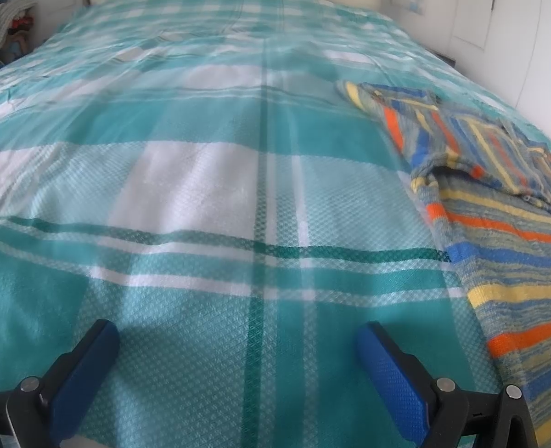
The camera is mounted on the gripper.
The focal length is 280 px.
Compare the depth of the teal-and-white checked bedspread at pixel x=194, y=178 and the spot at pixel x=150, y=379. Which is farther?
the teal-and-white checked bedspread at pixel x=194, y=178
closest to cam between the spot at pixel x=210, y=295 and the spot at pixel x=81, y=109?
the spot at pixel x=210, y=295
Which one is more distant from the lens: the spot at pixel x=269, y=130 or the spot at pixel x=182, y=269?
the spot at pixel x=269, y=130
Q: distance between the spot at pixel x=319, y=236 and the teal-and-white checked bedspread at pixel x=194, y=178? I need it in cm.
7.3 centimetres
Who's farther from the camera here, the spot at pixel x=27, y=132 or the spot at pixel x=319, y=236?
the spot at pixel x=27, y=132
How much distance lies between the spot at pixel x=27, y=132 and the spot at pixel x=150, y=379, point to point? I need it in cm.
24.9 centimetres
